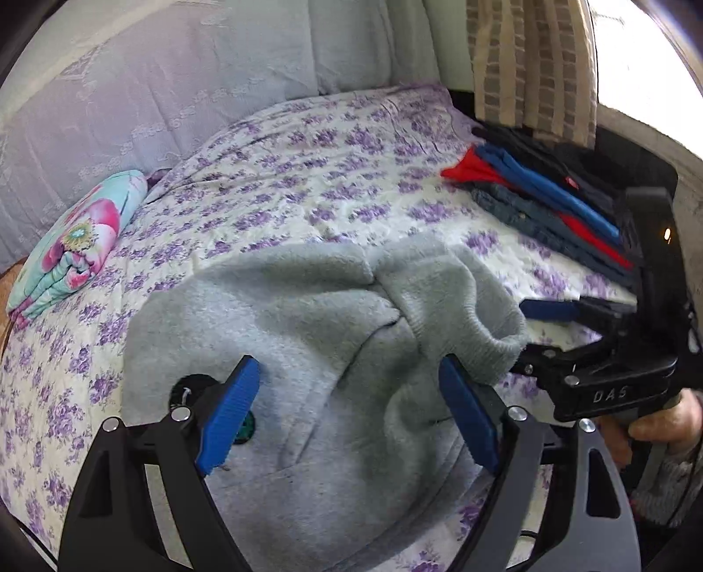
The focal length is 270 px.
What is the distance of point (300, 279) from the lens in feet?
0.53

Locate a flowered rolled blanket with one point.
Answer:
(74, 242)

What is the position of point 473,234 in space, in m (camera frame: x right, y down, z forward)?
(0.165, -0.073, 0.326)

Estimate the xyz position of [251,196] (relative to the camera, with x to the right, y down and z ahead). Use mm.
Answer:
(-201, -193, 512)

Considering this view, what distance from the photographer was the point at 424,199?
41.1cm

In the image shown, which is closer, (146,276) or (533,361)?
(533,361)

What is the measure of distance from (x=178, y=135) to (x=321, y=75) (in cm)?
45.8

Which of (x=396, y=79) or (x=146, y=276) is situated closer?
(x=146, y=276)

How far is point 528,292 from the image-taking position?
23.9 cm

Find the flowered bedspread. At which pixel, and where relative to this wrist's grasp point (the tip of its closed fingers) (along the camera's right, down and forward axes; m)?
(333,185), offset (-0.028, -0.230, 0.353)

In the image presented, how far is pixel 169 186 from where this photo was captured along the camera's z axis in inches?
23.20

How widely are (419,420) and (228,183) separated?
645 millimetres

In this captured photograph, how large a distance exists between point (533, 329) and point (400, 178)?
1.246 feet

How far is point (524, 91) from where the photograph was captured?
1.437ft

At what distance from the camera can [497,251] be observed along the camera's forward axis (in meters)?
0.29

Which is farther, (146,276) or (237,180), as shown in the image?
(237,180)

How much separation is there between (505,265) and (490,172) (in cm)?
17.1

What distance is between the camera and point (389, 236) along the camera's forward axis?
34.5 centimetres

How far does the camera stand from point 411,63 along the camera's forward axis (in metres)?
0.67
